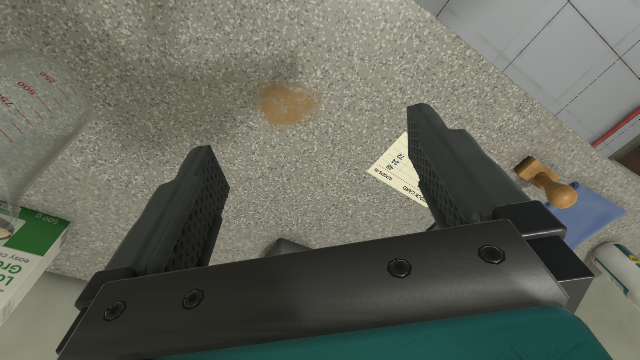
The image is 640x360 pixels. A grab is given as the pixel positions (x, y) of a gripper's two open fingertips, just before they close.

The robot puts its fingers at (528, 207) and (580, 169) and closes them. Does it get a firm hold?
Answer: Yes

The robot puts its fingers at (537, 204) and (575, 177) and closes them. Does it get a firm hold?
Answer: Yes

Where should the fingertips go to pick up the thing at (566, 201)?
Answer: [[536, 202], [572, 175]]

